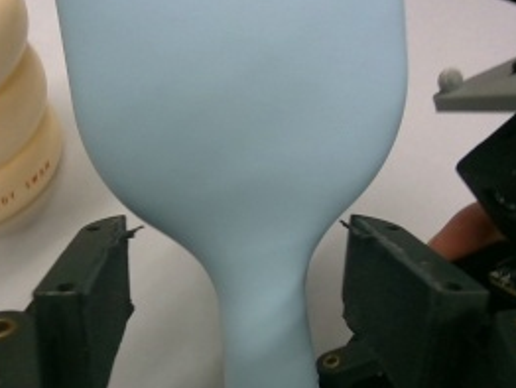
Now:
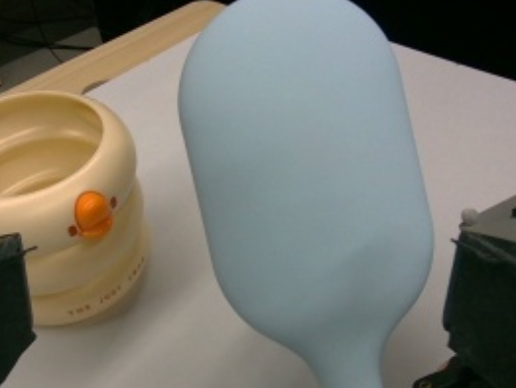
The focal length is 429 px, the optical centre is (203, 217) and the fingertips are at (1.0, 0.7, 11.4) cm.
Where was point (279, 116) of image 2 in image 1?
out of view
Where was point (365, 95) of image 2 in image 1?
out of view
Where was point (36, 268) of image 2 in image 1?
out of view
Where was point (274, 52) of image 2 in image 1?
out of view
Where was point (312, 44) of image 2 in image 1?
out of view
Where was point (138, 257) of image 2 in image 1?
[40, 160]
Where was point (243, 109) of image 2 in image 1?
out of view
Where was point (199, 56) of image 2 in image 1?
out of view
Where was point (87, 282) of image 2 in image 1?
out of view
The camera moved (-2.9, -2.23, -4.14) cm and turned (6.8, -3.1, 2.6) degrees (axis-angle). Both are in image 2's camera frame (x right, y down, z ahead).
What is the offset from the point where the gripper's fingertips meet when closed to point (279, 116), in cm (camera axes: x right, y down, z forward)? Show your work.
Same point in image 1: out of view, so can't triangulate
Estimated depth ≈ 13.2 cm
Right of the camera = (x - centre x) * depth / focal length = (279 - 203) * 13.2 / 429 = 2.3 cm
Down from the camera = (y - centre y) * depth / focal length = (116 - 217) * 13.2 / 429 = -3.1 cm
From the fingertips = (right, down, depth) - fingertips = (2.3, -3.1, 13.2) - (1.0, 0.7, 11.4) = (1.3, -3.8, 1.8) cm
Between the fingers? no
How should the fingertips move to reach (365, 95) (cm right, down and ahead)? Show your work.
Same point in image 1: out of view, so can't triangulate
Estimated depth ≈ 13.3 cm
Right of the camera = (x - centre x) * depth / focal length = (365 - 203) * 13.3 / 429 = 5.0 cm
Down from the camera = (y - centre y) * depth / focal length = (95 - 217) * 13.3 / 429 = -3.8 cm
From the fingertips = (right, down, depth) - fingertips = (5.0, -3.8, 13.3) - (1.0, 0.7, 11.4) = (4.0, -4.5, 1.9) cm
Between the fingers? no
